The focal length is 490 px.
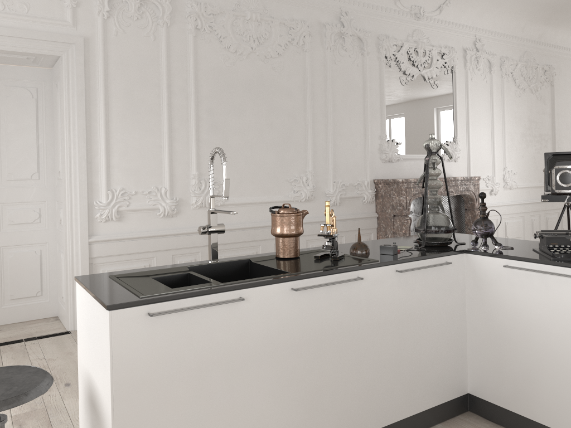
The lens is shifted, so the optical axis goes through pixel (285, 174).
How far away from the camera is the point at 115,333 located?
170 cm

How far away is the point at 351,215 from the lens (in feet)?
19.8

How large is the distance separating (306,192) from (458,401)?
3244 mm

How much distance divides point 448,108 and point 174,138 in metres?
4.11

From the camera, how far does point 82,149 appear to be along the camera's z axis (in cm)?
436

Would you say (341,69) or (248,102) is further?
(341,69)

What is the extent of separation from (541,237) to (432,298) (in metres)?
0.64

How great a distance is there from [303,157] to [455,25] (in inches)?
131

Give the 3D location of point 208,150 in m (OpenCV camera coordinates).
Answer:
(-0.79, -0.24, 5.06)

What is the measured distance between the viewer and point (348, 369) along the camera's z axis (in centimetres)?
225

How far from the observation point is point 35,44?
4.20 m

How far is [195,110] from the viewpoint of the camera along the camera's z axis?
4.95 metres

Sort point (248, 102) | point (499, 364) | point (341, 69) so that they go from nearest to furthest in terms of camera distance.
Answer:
1. point (499, 364)
2. point (248, 102)
3. point (341, 69)

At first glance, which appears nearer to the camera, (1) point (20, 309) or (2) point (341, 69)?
(1) point (20, 309)

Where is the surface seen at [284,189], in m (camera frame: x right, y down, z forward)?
(-0.02, 0.17, 5.54)

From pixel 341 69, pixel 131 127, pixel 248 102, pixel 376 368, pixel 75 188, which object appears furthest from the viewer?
pixel 341 69

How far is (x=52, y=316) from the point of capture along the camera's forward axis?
4.76 m

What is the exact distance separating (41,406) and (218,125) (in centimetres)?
301

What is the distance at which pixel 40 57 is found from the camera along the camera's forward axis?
4399 millimetres

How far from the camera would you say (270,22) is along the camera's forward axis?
5.47 metres

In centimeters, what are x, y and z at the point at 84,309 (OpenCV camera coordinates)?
(-84, 56, 206)

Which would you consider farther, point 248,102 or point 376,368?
point 248,102

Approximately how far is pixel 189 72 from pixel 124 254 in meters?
1.89
